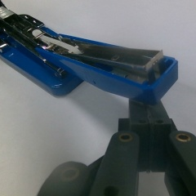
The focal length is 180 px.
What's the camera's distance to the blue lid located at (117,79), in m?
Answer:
~0.082 metres
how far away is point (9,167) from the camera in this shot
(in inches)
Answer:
~5.0 inches
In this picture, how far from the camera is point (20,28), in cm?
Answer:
~17.6 centimetres
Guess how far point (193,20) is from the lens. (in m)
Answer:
~0.189 metres
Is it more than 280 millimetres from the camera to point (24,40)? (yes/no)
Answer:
no
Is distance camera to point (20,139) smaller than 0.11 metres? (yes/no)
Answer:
no
